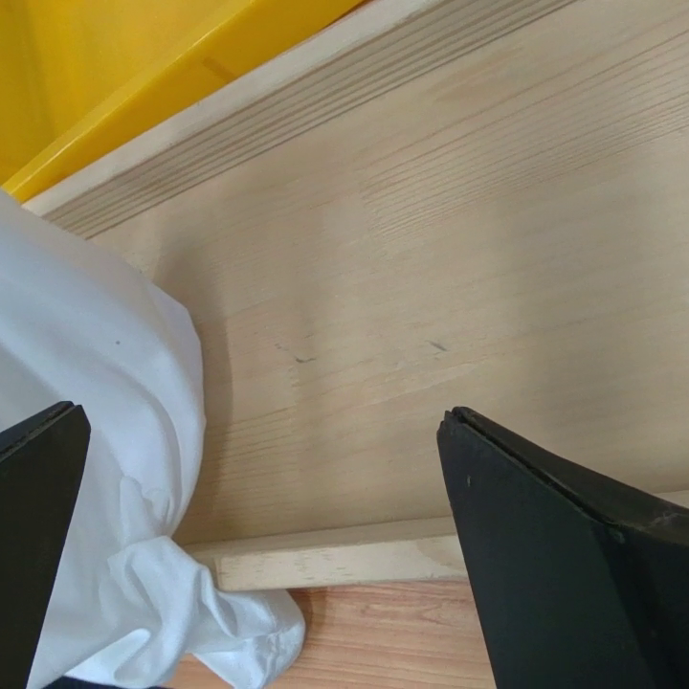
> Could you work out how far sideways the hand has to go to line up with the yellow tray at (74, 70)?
133mm to the left
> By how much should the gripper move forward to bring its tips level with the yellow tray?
approximately 348mm
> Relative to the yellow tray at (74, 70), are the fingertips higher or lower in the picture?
lower
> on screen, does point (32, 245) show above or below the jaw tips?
above
